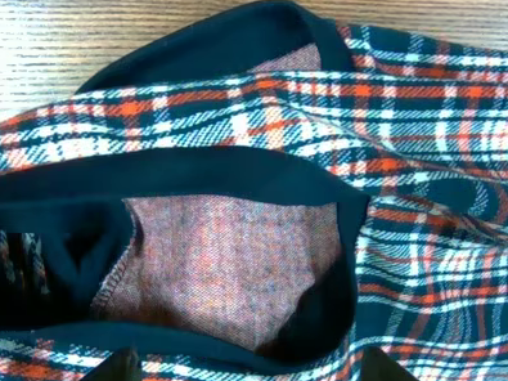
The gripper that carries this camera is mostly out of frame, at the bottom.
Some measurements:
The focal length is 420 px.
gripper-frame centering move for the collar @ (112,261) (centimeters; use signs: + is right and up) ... [-5.9, -2.2]
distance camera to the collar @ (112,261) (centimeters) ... 17.6
